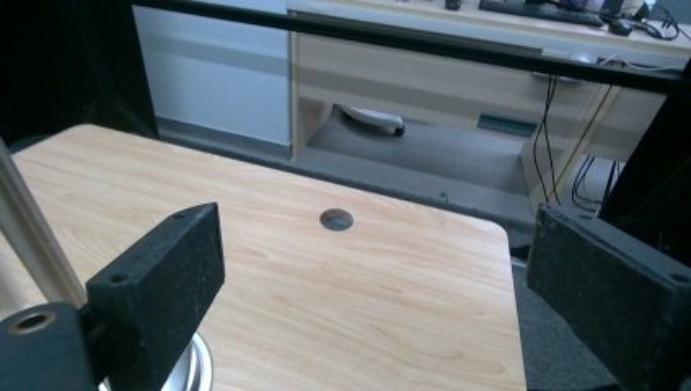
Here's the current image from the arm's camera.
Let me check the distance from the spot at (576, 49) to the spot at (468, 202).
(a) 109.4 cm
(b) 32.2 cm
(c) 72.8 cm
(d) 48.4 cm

c

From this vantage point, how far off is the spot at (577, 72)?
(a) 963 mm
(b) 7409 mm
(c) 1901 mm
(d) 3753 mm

a

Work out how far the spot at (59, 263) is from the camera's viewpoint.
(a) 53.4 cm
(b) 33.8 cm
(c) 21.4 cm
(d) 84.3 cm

c

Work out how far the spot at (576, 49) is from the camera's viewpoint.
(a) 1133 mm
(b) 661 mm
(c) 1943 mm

a

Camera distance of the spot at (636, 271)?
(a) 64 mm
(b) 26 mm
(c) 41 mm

a

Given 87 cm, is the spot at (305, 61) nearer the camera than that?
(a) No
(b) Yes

a

